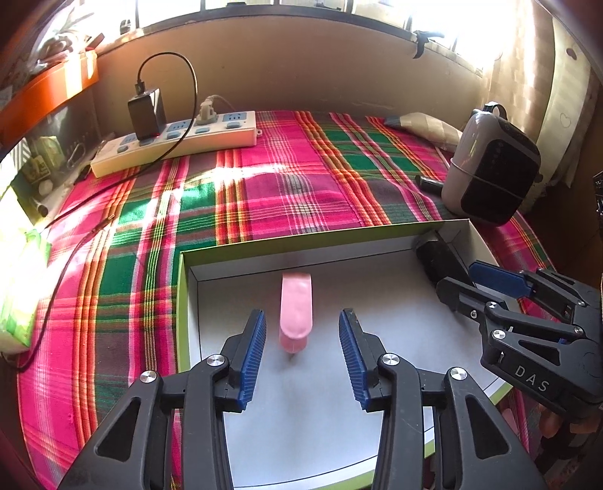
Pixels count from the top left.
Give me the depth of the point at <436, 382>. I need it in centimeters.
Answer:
Looks like 6.6 cm.
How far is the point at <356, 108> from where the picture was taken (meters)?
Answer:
Looks like 0.430 m.
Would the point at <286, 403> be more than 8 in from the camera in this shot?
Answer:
no
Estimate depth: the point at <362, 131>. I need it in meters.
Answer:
The depth is 0.340 m.
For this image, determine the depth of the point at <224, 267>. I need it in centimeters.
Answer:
It's roughly 14.9 cm from the lens.
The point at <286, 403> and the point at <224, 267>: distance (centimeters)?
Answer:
Straight line: 9.5 cm.
